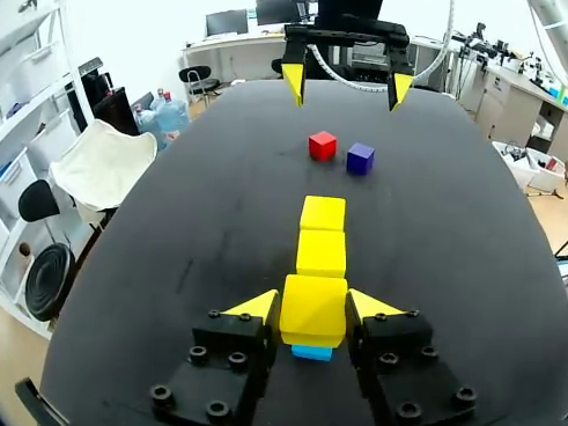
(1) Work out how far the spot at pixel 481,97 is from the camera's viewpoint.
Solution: 54.6 inches
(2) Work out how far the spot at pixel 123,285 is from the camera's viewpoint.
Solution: 9.6 inches
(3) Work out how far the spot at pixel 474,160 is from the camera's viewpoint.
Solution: 13.4 inches
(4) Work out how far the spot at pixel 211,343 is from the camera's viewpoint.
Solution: 2.8 inches
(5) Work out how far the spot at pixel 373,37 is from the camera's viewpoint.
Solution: 7.8 inches
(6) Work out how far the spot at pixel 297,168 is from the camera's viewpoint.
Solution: 14.1 inches
